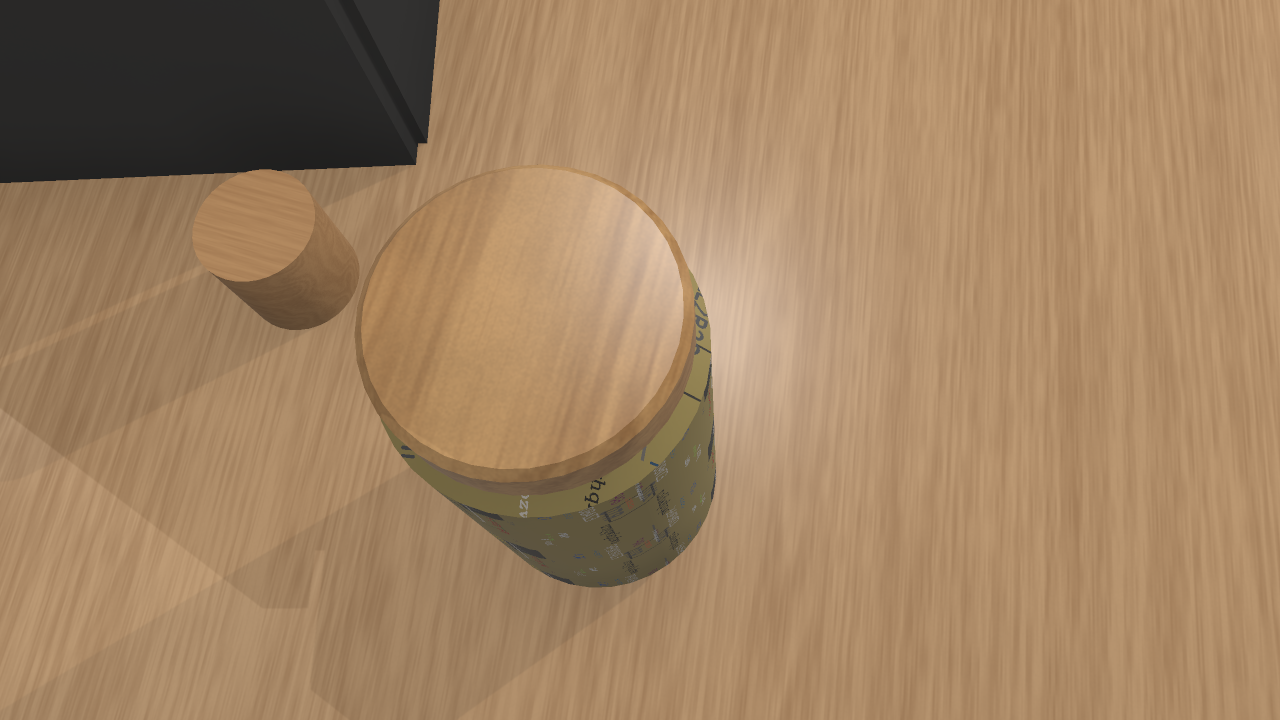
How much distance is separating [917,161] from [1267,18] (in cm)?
13.9

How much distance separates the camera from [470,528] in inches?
12.26

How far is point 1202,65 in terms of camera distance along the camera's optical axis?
1.139 ft

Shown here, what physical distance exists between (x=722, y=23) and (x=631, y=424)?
0.784 ft

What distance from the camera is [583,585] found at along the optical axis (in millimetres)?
294

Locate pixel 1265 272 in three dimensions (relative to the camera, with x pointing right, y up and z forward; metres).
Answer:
(0.203, 0.028, 0.319)

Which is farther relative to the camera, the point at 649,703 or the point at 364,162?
the point at 364,162

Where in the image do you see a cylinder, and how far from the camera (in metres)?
(276, 249), 0.306 metres

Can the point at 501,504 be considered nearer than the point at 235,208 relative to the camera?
Yes

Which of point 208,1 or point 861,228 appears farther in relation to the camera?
point 861,228

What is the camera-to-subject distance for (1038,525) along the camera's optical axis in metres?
0.30

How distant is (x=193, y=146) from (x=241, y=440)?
0.11 meters

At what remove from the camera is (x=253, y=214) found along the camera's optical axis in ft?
1.02

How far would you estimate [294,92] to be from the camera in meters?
0.32

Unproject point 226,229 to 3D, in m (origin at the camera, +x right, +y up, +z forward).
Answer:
(-0.131, 0.041, 0.310)

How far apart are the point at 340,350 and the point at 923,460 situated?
0.646 ft

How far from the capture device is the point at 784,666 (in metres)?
0.29

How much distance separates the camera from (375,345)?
0.19 metres
